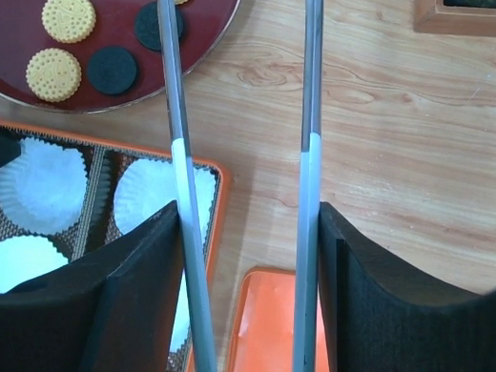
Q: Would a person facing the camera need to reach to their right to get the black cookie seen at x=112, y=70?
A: yes
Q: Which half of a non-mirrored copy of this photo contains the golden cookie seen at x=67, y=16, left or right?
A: left
